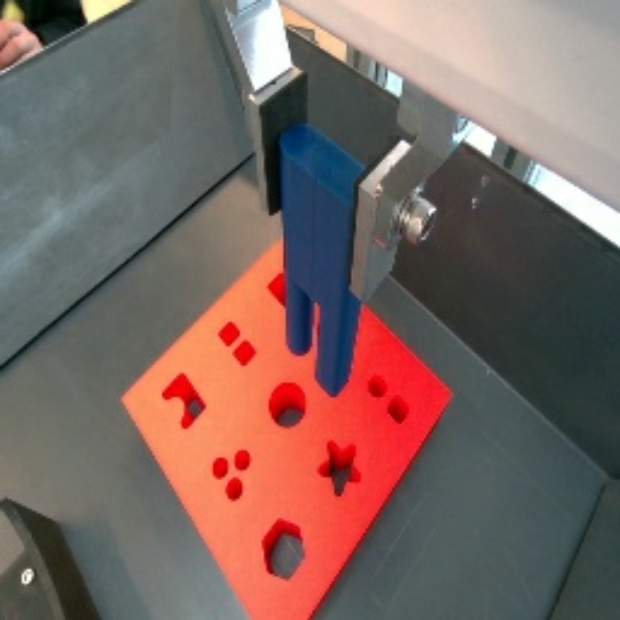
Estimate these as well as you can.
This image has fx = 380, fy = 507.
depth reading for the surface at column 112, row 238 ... 49 cm.
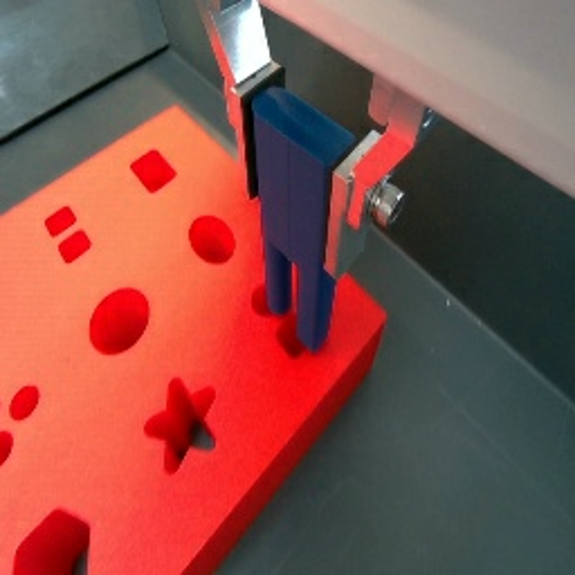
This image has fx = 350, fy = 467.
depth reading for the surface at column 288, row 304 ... 20 cm.
